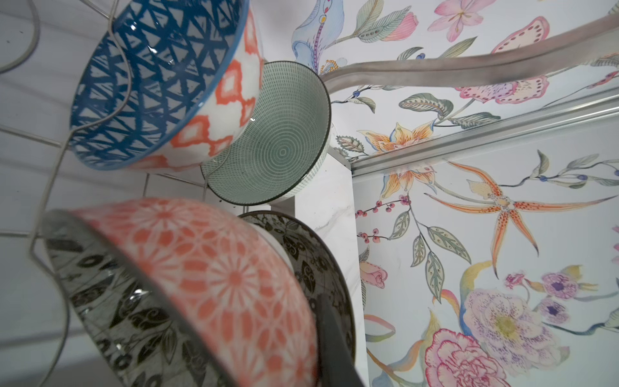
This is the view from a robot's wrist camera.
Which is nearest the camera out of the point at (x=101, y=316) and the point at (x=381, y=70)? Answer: The point at (x=101, y=316).
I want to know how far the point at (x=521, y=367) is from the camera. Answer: Approx. 35.0 cm.
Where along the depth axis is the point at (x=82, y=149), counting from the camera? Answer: Approx. 10.6 cm.
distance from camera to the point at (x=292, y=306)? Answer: Approx. 6.3 cm.
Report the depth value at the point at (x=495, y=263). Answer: Approx. 39.8 cm.
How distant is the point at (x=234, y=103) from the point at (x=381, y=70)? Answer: Approx. 14.0 cm.
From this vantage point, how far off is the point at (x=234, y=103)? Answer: Approx. 9.5 cm.
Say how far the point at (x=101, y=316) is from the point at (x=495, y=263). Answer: Approx. 54.7 cm.
